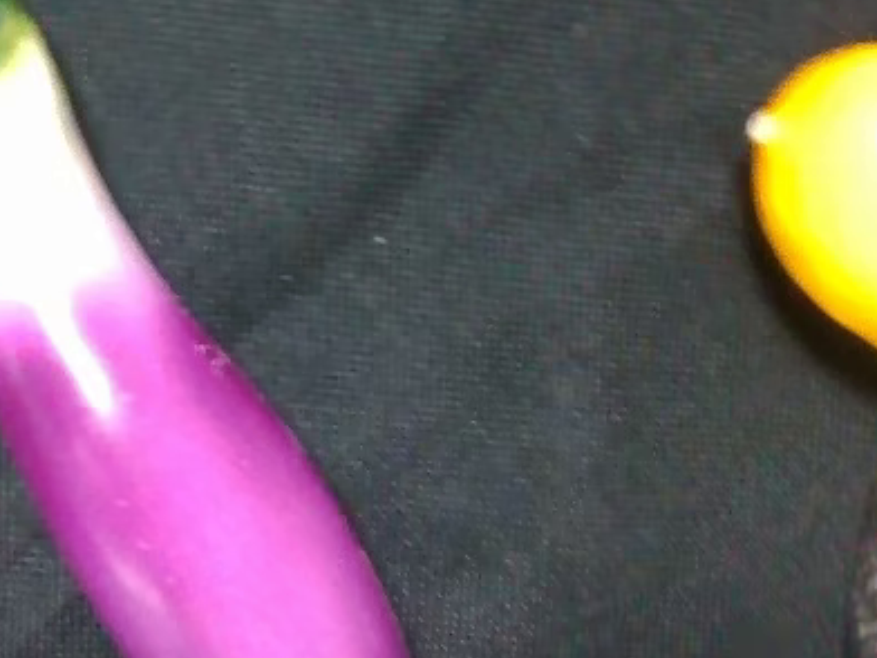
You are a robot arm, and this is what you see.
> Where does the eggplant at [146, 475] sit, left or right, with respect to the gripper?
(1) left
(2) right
(1)
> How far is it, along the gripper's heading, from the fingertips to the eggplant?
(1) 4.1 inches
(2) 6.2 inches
(1)
